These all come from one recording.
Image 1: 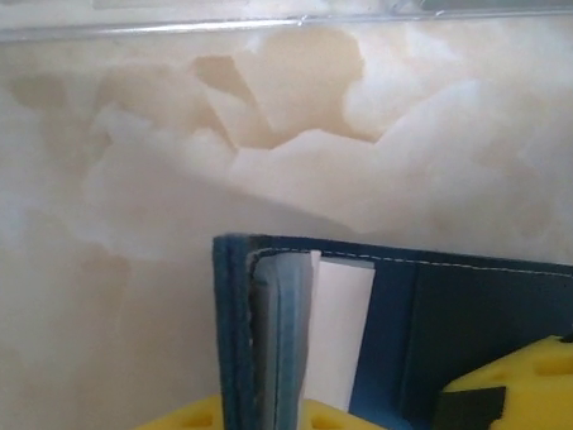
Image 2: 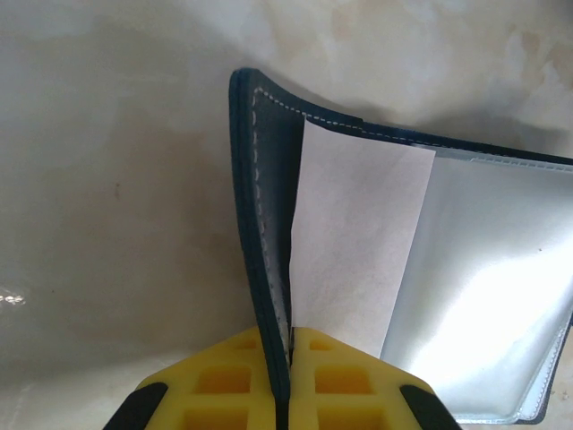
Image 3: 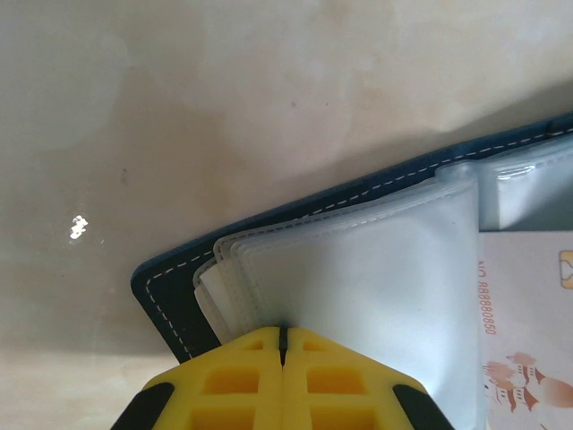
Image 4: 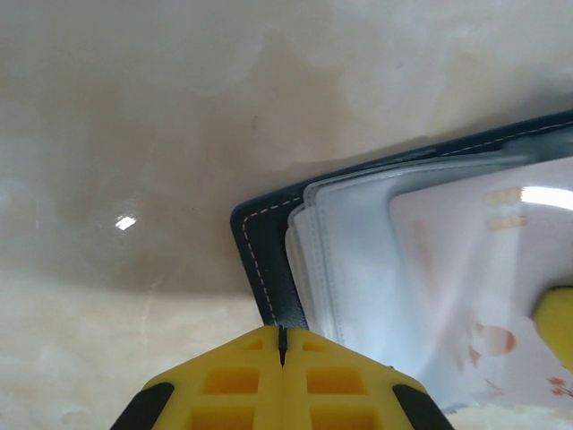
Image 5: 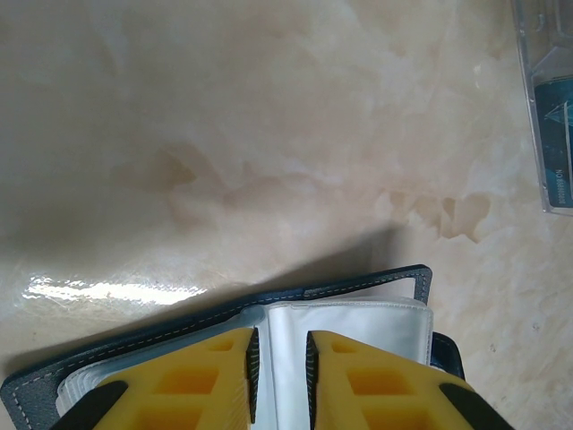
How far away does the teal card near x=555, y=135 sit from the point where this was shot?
18.1 cm

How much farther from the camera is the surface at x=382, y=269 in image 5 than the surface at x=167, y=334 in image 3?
7.8 cm

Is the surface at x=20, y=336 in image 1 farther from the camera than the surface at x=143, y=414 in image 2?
yes

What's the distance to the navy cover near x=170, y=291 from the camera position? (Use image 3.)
8.4 cm

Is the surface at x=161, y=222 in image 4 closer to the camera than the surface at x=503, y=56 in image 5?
yes

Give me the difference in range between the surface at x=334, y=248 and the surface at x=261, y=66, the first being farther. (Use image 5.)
3.9 cm

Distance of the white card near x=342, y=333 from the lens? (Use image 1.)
11.9 cm

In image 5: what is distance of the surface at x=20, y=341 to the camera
10.4 cm

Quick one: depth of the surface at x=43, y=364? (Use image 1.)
9.9 cm

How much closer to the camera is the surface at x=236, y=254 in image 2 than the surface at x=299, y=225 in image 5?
3.8 cm

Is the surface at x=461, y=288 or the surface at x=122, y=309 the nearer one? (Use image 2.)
the surface at x=122, y=309

